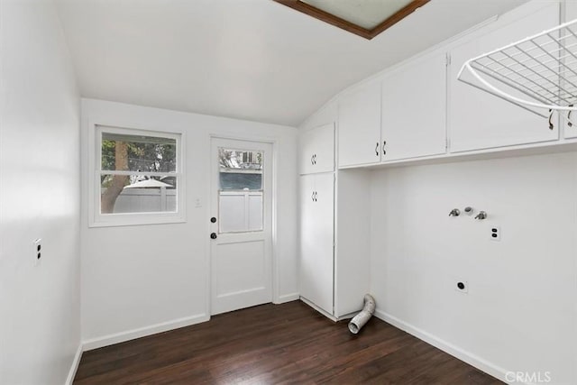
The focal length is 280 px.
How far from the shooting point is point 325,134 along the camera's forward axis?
122 inches

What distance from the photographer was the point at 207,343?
2551 mm

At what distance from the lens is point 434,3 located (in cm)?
169

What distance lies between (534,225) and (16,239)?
2.83m

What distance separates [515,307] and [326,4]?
2.44 metres

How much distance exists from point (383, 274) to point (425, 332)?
64cm

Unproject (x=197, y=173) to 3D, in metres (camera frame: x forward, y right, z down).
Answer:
(2.97, -0.97, -0.20)

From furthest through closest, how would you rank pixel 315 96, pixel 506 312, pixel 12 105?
pixel 315 96 > pixel 506 312 > pixel 12 105

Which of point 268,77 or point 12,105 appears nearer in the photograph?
point 12,105

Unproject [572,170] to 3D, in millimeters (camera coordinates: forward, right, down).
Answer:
(1730, 1774, -135)

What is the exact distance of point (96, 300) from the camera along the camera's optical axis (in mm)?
2502

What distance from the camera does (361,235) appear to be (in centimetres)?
308

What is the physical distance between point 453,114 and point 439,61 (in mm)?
424

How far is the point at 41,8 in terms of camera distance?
4.56ft

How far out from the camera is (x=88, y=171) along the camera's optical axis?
8.12 ft

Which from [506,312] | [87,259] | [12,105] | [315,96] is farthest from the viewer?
[315,96]

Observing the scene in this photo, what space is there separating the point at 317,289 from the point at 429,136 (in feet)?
6.72

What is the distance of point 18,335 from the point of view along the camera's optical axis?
1.09m

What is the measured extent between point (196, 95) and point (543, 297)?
10.4ft

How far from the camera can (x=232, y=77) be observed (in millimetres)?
2488

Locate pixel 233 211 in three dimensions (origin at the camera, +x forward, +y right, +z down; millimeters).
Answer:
(3307, -661, 226)

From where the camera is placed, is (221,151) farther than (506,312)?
Yes
